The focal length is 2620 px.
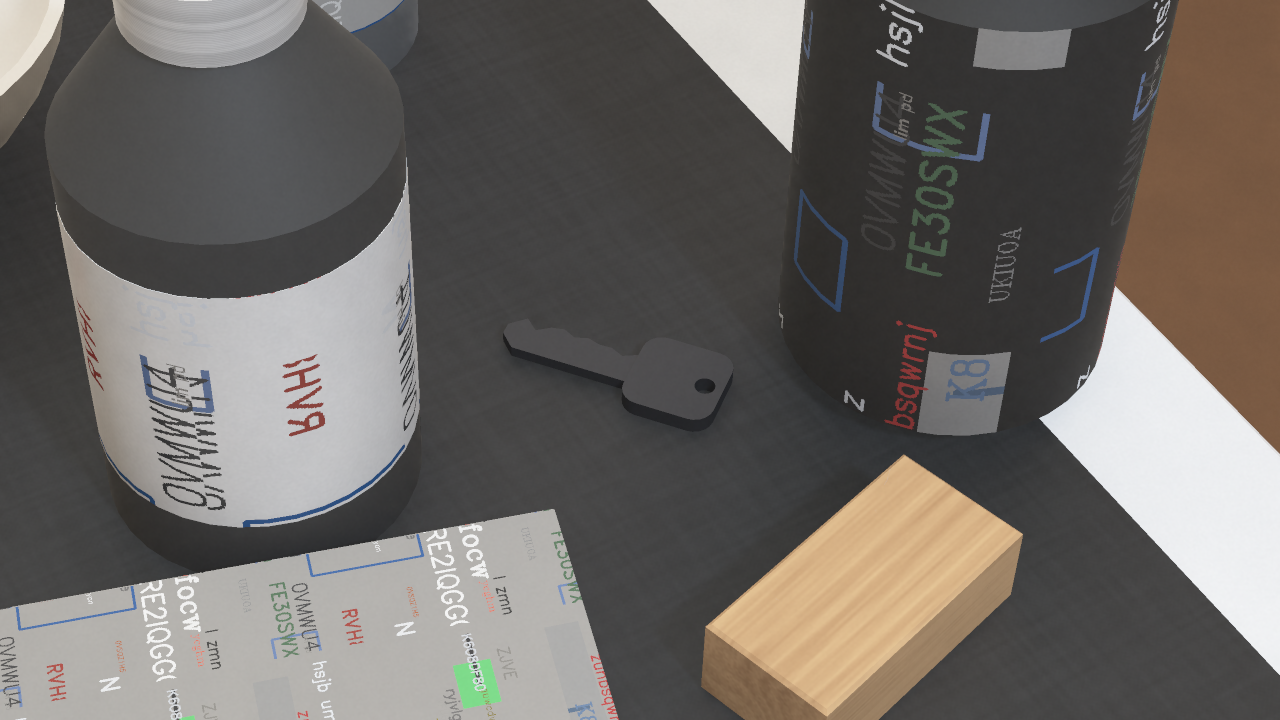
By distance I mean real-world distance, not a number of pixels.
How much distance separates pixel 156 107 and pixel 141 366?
5.0cm

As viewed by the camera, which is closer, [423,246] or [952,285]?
[952,285]

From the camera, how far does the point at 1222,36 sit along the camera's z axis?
1702mm

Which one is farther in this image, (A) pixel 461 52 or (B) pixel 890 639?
(A) pixel 461 52

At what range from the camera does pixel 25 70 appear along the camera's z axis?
0.50m

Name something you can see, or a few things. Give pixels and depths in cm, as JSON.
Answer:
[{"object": "block", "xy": [863, 603], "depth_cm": 44.5}]

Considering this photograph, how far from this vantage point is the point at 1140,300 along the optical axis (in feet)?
5.03

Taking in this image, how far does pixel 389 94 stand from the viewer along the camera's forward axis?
428 mm

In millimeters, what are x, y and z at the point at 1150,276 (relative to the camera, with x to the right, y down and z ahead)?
(302, -49, 1548)

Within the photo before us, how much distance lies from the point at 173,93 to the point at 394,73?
6.46 inches

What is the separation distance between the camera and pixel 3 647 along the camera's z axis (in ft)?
1.45

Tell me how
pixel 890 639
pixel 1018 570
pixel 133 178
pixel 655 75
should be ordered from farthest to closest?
pixel 655 75, pixel 1018 570, pixel 890 639, pixel 133 178

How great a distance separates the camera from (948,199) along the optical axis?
446mm

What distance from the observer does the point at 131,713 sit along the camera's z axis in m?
0.43

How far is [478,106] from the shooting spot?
1.831 ft

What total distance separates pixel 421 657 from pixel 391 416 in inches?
1.73

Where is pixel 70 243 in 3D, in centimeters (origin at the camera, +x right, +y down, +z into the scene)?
(-9.3, -1.9, 42.7)

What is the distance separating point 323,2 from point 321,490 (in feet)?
0.42
